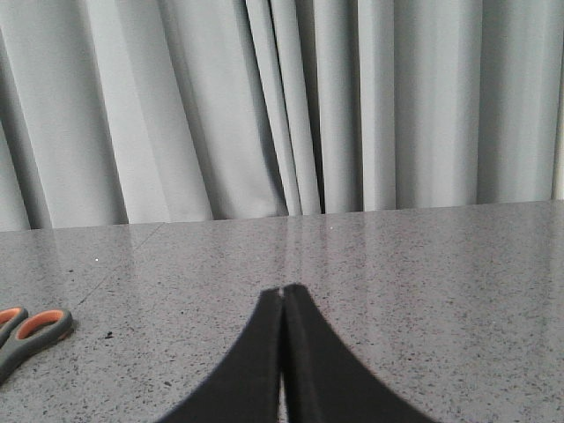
sideways offset the scissors vs gripper
=> I'd say 20.8 cm left.
how much further forward from the gripper tips to the scissors
=> 19.6 cm more.
Going by the picture from the wrist, should the gripper shift up or shift down to point at the scissors?
=> Down, in the image.
